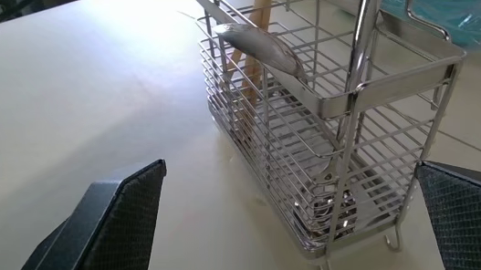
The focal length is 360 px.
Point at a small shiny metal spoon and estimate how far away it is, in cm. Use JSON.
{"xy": [252, 40], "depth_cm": 17.6}
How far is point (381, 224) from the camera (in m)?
0.246
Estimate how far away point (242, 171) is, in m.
0.329
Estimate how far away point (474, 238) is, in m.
0.075
